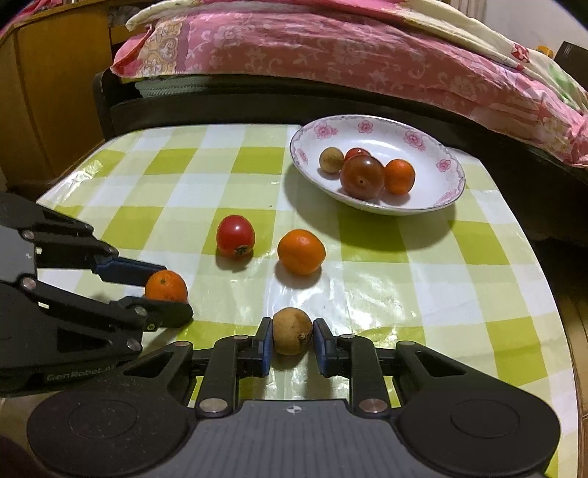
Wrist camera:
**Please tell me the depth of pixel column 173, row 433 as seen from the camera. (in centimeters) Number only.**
4.3

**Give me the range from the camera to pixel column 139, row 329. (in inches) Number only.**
4.6

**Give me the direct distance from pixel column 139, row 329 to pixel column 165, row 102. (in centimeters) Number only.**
36.5

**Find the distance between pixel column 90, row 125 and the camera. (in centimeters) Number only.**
59.3

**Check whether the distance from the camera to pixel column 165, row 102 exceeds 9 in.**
Yes

